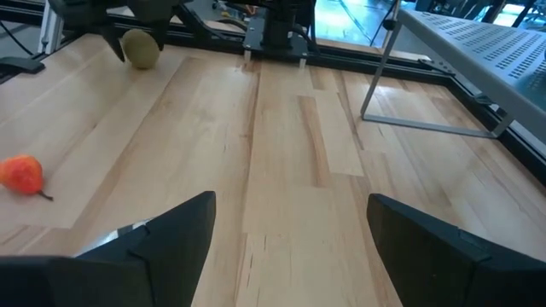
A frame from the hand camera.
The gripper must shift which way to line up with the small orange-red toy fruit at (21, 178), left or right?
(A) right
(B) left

B

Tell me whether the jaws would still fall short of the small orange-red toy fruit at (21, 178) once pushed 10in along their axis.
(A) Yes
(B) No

B

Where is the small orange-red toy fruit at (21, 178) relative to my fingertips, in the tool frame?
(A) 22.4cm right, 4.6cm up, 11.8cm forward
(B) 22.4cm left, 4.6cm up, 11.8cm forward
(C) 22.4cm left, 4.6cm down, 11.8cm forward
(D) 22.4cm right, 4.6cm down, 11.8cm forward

C

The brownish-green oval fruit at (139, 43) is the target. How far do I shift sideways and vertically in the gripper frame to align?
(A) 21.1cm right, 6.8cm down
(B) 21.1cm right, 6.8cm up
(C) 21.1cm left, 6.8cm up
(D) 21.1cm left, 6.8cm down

C

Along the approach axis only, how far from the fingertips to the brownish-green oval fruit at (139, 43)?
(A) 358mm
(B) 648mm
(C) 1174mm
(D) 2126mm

A

